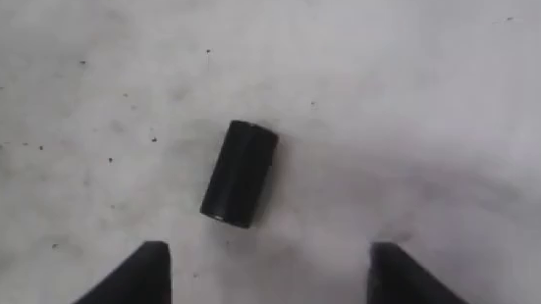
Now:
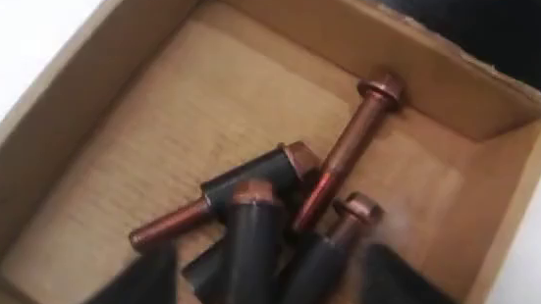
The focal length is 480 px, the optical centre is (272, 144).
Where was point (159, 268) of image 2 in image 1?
on the gripper
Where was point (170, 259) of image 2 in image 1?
on the gripper
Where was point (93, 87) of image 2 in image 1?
out of view
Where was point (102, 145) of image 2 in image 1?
out of view
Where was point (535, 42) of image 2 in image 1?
out of view
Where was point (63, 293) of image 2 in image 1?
out of view
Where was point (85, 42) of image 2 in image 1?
out of view
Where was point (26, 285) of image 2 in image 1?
out of view
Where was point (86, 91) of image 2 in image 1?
out of view
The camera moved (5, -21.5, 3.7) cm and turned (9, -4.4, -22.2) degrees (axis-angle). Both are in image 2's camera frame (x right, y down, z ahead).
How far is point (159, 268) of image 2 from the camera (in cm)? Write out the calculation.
In image 1: it moves with the camera, so can't triangulate
Depth ≈ 9.9 cm
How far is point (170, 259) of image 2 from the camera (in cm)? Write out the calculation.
In image 1: it moves with the camera, so can't triangulate
Depth ≈ 10.8 cm
